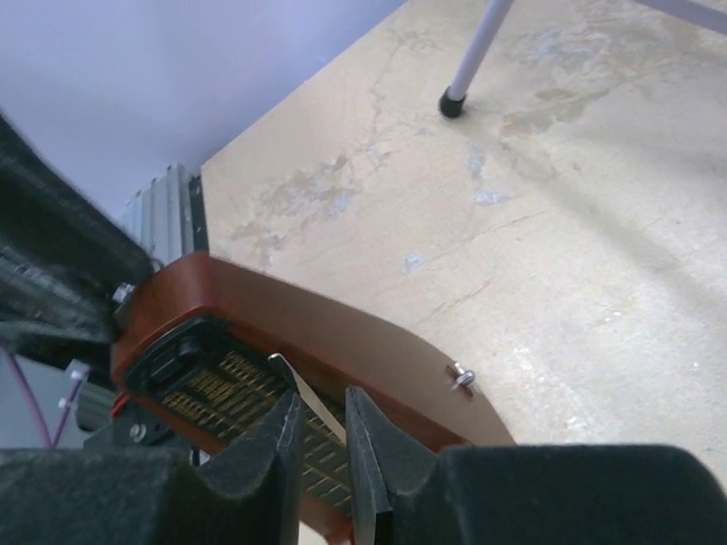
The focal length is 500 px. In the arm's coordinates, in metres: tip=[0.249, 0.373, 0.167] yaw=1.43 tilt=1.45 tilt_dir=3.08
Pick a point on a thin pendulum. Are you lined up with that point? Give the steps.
Thin pendulum: pixel (318, 407)
Spot straight below the gripper: (490, 511)
Error right in the image ≈ -0.009 m
Error up in the image ≈ 0.004 m
Image right, in the arm's axes = (cos(yaw), sin(yaw)) = (cos(1.43), sin(1.43)) = (0.140, 0.990)
Image up, in the arm's axes = (-sin(yaw), cos(yaw)) = (-0.990, 0.140)
Move = error right × image right + error up × image up = -0.009 × (0.140, 0.990) + 0.004 × (-0.990, 0.140) = (-0.005, -0.008) m
New position = tip + move = (0.249, 0.373) + (-0.005, -0.008) = (0.244, 0.365) m
Distance to move = √((-0.005)² + (-0.008)²) = 0.009 m
Lined up (within 0.02 m)? 0.009 < 0.02, so yes
